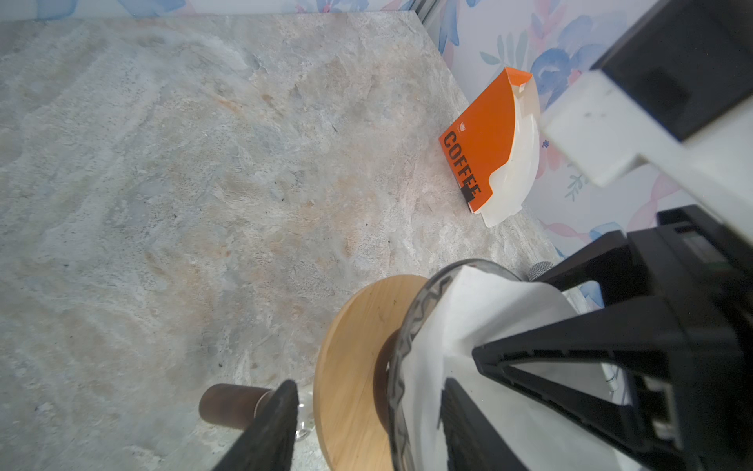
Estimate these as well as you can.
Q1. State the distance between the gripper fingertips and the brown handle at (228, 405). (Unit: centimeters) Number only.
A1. 11.5

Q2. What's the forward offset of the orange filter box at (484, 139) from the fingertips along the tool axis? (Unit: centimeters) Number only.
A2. 31.3

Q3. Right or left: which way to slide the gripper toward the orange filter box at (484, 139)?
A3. right

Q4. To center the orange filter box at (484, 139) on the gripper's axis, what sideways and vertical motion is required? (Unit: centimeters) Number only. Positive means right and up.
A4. [16.0, 4.3]

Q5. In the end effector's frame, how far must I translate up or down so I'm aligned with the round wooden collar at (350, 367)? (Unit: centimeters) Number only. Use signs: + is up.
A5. -3.1

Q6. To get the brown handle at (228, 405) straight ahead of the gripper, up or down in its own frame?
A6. down

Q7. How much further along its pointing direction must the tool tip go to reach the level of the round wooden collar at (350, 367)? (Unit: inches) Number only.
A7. 1.4

